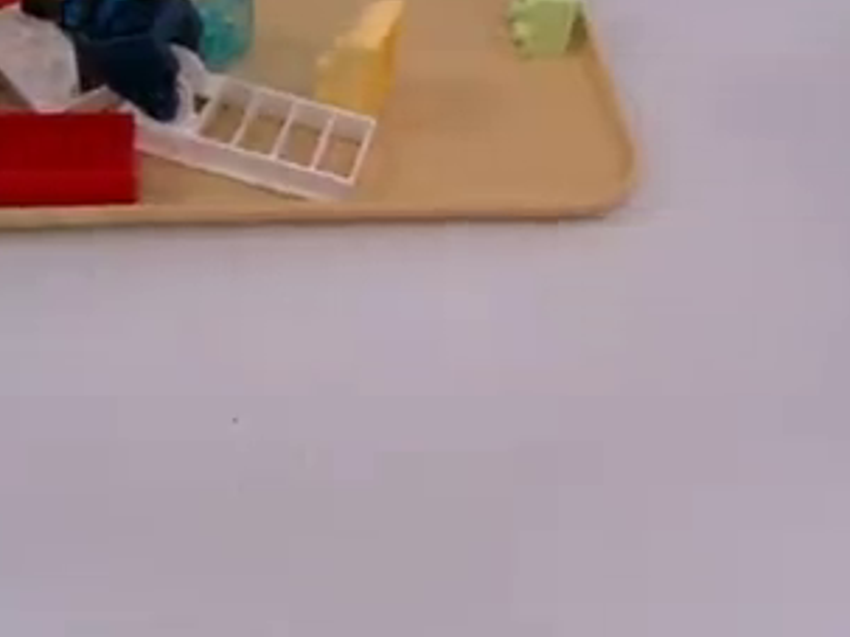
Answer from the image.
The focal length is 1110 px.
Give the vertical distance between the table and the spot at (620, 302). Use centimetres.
approx. 0 centimetres

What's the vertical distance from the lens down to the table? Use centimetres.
approx. 32 centimetres

